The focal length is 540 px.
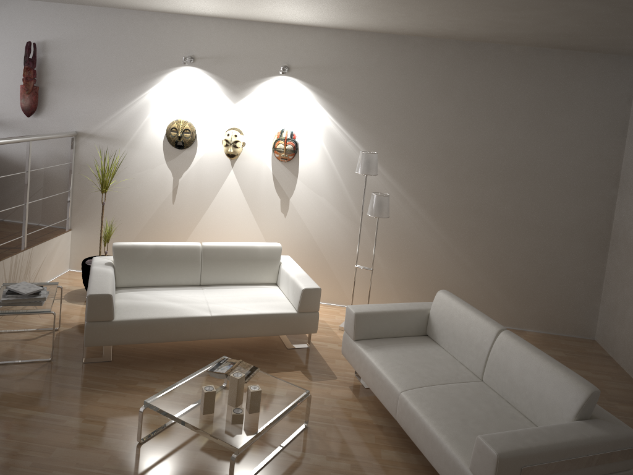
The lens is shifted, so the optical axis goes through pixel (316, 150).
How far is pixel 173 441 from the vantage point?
10.5 feet

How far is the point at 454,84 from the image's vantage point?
17.4ft

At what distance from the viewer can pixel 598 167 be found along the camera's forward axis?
17.2 feet

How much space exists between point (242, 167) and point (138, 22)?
71.5 inches

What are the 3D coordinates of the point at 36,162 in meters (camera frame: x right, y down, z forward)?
(-2.97, 0.13, 5.74)

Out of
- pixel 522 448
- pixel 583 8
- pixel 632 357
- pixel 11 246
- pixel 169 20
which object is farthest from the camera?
pixel 169 20

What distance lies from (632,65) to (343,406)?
13.3 feet

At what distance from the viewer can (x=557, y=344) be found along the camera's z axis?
17.0ft

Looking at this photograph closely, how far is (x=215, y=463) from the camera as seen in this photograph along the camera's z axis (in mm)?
3054

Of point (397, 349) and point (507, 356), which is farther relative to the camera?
point (397, 349)

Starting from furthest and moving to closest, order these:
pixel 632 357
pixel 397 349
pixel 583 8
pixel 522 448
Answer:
pixel 632 357
pixel 397 349
pixel 583 8
pixel 522 448

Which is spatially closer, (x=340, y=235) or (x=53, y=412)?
(x=53, y=412)

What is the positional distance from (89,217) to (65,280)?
26.5 inches

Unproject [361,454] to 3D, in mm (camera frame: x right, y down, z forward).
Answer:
(274, 1831, 3261)

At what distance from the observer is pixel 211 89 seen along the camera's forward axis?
551cm

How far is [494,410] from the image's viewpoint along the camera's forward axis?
3160 millimetres

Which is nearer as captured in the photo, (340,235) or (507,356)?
(507,356)

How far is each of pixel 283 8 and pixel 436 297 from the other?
8.52ft

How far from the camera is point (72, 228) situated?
18.9 ft

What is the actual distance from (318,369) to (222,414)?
4.18 feet

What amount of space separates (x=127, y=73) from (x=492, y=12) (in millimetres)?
3675

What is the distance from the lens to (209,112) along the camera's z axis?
18.2ft

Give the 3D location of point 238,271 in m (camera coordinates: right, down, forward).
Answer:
(-0.69, 1.07, 4.78)
